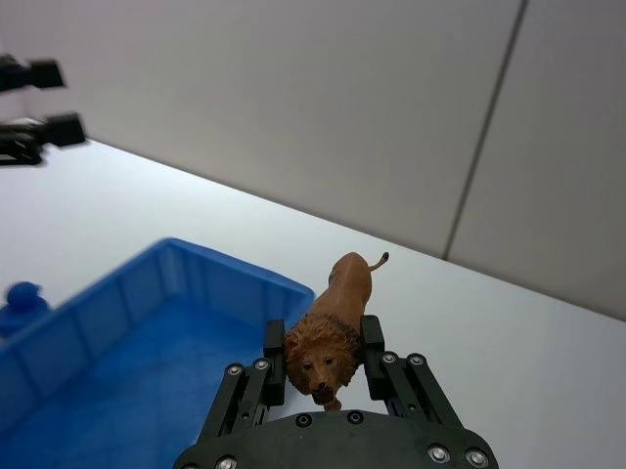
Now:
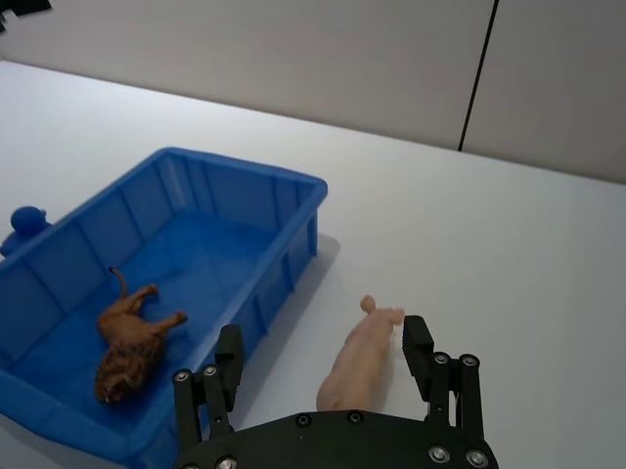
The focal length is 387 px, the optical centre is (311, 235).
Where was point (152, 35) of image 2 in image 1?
[170, 118]
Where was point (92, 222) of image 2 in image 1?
[87, 309]
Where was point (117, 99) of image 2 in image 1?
[128, 170]
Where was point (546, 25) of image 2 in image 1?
[524, 164]
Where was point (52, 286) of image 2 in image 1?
[35, 373]
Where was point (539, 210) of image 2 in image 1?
[515, 330]
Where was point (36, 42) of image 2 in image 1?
[62, 108]
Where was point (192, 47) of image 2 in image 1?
[205, 133]
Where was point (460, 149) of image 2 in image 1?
[445, 257]
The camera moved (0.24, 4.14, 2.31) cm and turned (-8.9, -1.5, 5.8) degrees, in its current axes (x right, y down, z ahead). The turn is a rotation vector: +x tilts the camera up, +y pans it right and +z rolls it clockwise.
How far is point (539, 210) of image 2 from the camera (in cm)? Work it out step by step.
Match in image 1: (515, 330)
Lens distortion: small
With the camera's turn undone = (515, 330) rotated by (8.9, 1.5, -5.8) degrees = (529, 248)
Shift in y = 248 - 210 = 38 px
Pixels from centre = 248 - 235 = 13 px
Depth = (focal length · move down - pixels from centre · move ahead) / shift = (387 · 4.14 - 13 · 2.31) / 38 = (1602.18 - 30.03) / 38 = 1572.15 / 38 = 41.4 cm
